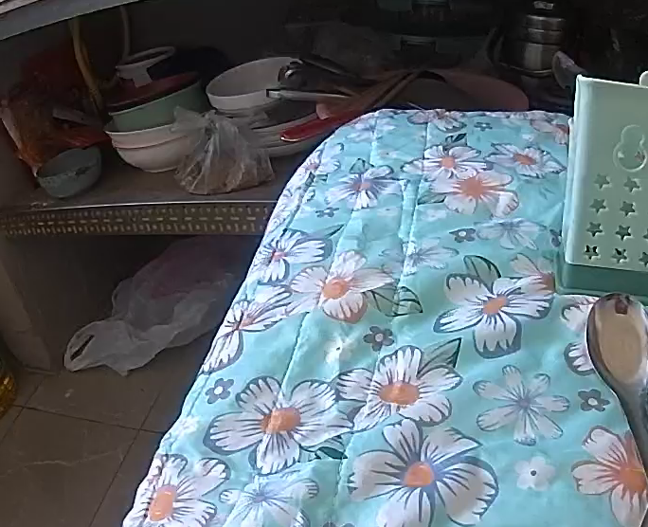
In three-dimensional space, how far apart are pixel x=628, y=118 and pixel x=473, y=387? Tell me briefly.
17.8 centimeters or so.
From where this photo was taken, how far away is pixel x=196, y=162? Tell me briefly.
Close to 81.9 centimeters.
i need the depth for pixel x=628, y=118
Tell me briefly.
Approximately 29.2 centimeters.
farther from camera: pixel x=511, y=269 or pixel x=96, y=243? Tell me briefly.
That would be pixel x=96, y=243.
